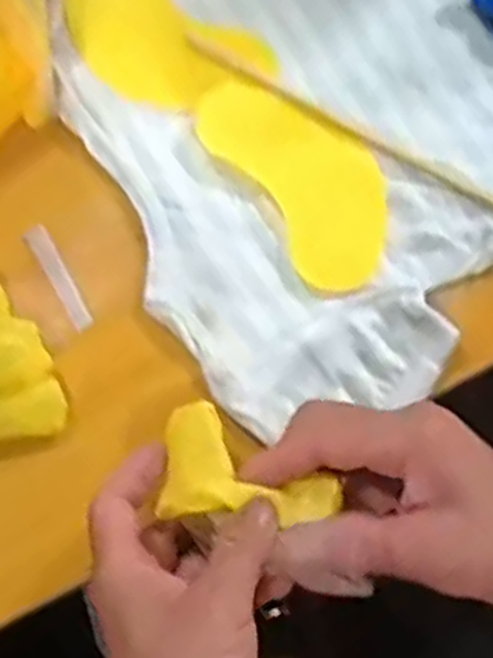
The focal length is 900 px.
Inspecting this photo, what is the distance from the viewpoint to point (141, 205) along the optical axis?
0.47 metres

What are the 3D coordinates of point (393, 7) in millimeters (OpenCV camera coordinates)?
(80, -172, 518)

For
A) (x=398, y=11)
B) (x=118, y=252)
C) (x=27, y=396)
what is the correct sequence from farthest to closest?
(x=398, y=11) → (x=118, y=252) → (x=27, y=396)

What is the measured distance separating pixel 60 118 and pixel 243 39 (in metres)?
0.11

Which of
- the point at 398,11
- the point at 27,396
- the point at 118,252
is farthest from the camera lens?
the point at 398,11

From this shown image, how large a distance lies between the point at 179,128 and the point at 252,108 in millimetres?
40

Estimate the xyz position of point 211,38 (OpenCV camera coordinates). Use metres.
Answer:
(-0.018, -0.151, 0.503)

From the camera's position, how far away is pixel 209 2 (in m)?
0.52

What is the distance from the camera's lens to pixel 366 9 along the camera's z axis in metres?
0.52

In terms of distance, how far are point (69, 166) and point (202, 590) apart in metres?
0.26

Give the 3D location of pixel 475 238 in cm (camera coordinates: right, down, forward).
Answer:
(11.6, -4.4, 46.3)

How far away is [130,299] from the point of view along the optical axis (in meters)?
0.46

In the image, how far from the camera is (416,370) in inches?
17.17

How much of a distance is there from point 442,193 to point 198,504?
218 mm

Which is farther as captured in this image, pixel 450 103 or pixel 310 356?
pixel 450 103

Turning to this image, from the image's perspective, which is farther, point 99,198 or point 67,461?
point 99,198

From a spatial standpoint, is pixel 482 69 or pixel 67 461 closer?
pixel 67 461

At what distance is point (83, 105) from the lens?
0.49m

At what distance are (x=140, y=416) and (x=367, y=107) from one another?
0.20 metres

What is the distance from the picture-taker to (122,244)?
47.0 centimetres

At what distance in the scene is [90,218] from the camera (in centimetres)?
47.8

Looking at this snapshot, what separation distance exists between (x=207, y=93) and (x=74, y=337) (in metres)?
0.15

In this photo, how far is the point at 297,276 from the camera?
0.46 meters
